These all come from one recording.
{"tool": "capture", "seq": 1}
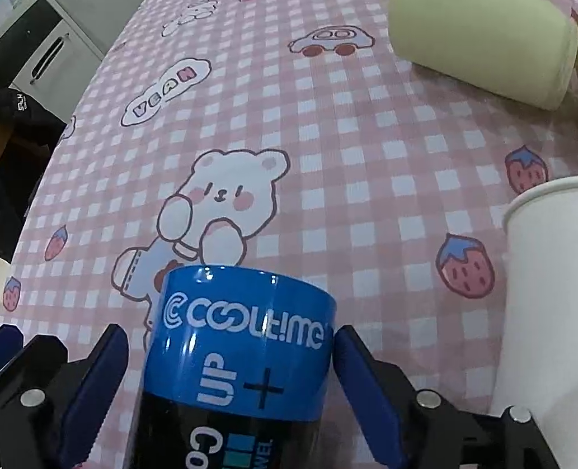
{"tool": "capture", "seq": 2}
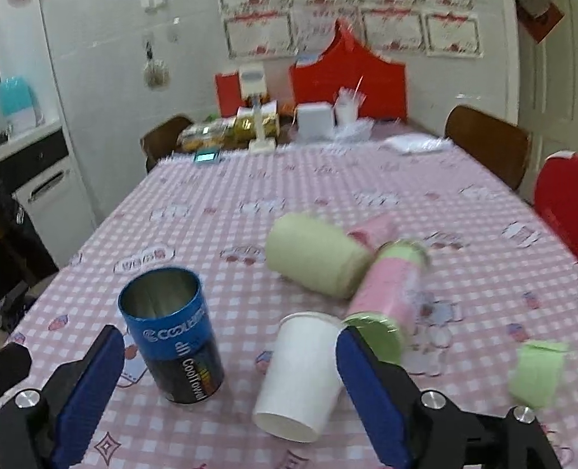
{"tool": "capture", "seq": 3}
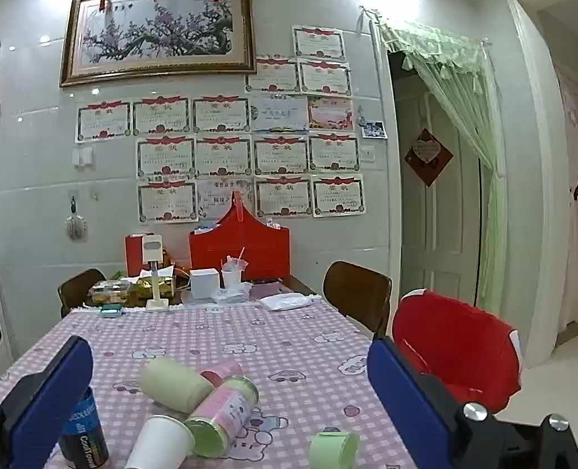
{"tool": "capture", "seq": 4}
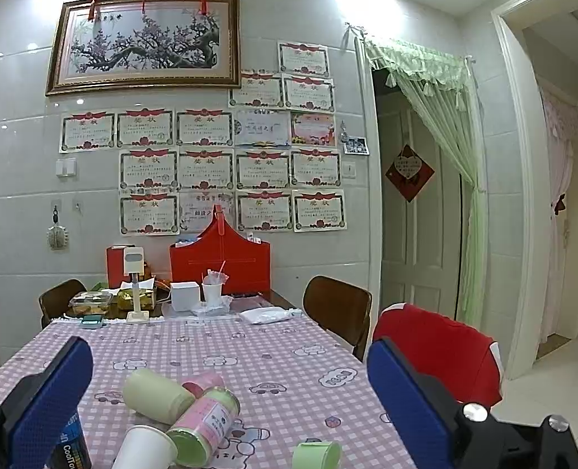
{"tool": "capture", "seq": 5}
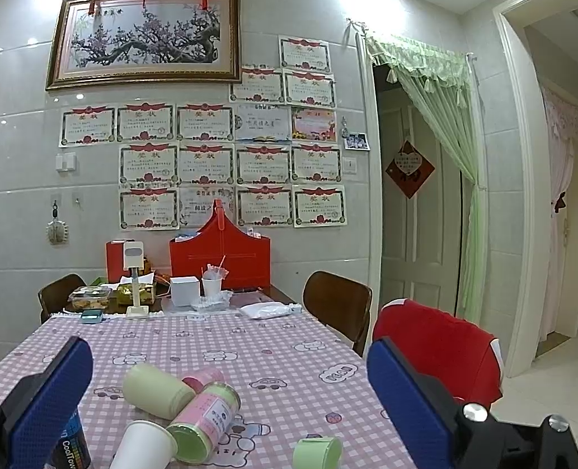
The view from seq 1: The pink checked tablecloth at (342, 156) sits 190 mm from the camera.
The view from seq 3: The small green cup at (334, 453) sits 346 mm from the camera.
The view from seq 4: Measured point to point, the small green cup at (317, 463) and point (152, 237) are 1365 mm apart.
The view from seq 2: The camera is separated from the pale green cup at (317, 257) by 373 mm.
